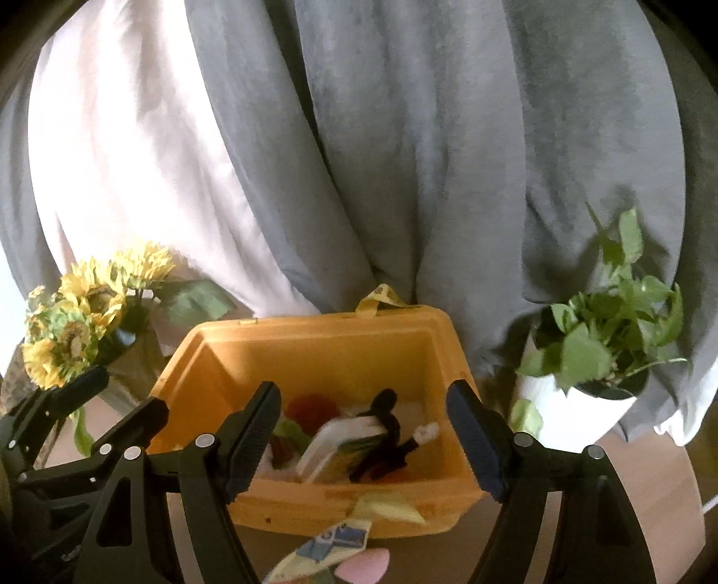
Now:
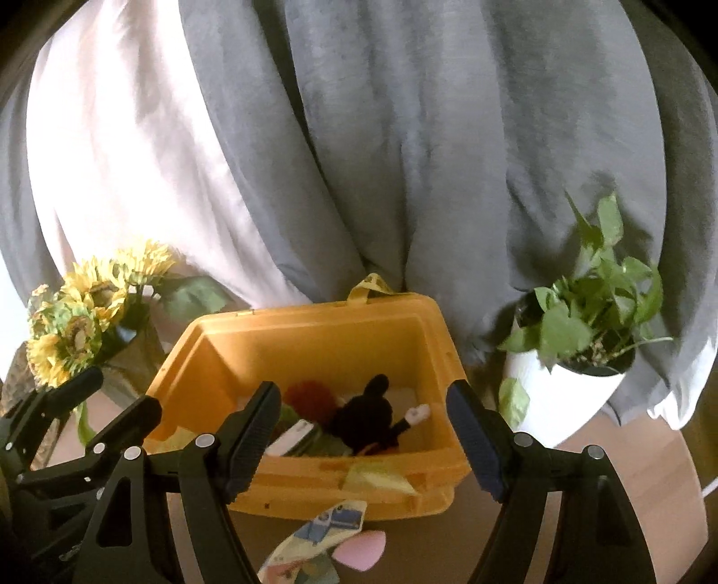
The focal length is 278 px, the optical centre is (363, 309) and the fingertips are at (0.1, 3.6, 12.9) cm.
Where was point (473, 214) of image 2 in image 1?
[491, 223]
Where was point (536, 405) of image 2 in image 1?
[549, 426]
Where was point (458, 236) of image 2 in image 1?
[474, 246]
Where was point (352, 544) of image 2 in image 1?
[355, 563]
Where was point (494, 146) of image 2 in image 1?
[515, 153]
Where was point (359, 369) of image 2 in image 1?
[366, 382]
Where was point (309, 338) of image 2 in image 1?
[314, 349]
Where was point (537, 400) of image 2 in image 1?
[550, 422]
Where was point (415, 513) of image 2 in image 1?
[420, 531]
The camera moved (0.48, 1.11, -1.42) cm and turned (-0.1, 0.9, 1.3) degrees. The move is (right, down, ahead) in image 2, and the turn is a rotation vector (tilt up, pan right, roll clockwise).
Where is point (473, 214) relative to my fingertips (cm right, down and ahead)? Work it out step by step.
Match in image 1: (491, 223)
Lens distortion: too large to triangulate
Depth ~ 22.8 cm
Right of the camera ~ 10.1 cm
Down from the camera ~ -8.7 cm
From the fingertips = (right, down, depth) - fingertips = (10.1, -8.7, 22.8) - (0.1, 3.6, 12.9) = (10.0, -12.3, 9.9) cm
If I closed now, would that point be between the fingertips? no
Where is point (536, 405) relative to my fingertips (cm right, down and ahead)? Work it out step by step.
Match in image 1: (549, 426)
Lens distortion: too large to triangulate
Depth ~ 20.5 cm
Right of the camera ~ 15.8 cm
Down from the camera ~ 8.7 cm
From the fingertips = (right, down, depth) - fingertips = (15.8, 8.7, 20.5) - (0.1, 3.6, 12.9) = (15.7, 5.1, 7.6) cm
If I closed now, would that point be between the fingertips? no
